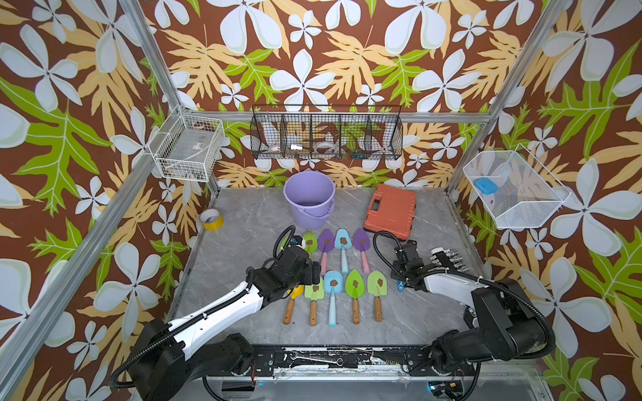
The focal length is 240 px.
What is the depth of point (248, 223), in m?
1.097
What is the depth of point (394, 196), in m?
1.125
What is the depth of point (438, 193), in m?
1.225
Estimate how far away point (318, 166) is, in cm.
115.5
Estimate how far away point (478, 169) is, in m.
1.047
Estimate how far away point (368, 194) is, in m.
1.199
